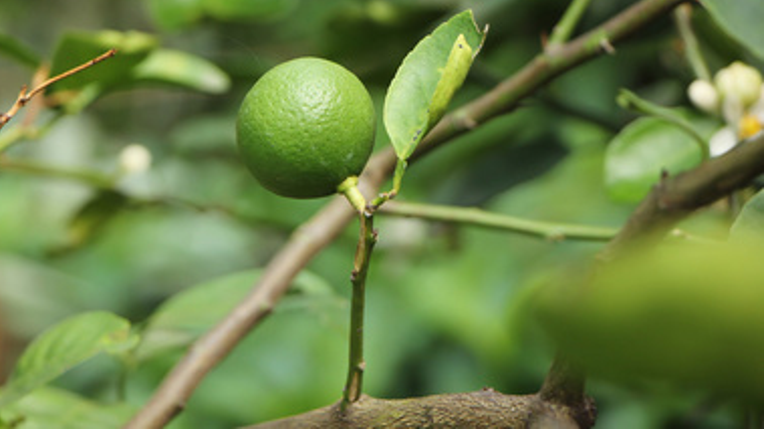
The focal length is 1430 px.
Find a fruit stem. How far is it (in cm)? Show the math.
Location: (359, 311)
Endpoints: (351, 403), (367, 212)
Size in pixels = sqrt((367 - 351)^2 + (403 - 212)^2) = 192 px
True size: about 5.5 cm
Depth = focal length * true size / size in pixels = 1430 * 5.5 / 192 = 41.0 cm
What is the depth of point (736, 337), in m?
0.298
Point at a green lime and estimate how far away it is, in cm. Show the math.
Location: (307, 127)
Endpoints: (261, 182), (353, 75)
Size in pixels = sqrt((353 - 261)^2 + (182 - 75)^2) = 141 px
True size: about 4.3 cm
Depth = focal length * true size / size in pixels = 1430 * 4.3 / 141 = 43.6 cm
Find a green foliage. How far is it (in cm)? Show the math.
Location: (430, 81)
Endpoints: (394, 148), (470, 13)
Size in pixels = sqrt((470 - 394)^2 + (148 - 13)^2) = 155 px
True size: about 4.6 cm
Depth = focal length * true size / size in pixels = 1430 * 4.6 / 155 = 42.4 cm
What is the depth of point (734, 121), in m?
0.568
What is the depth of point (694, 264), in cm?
29.9
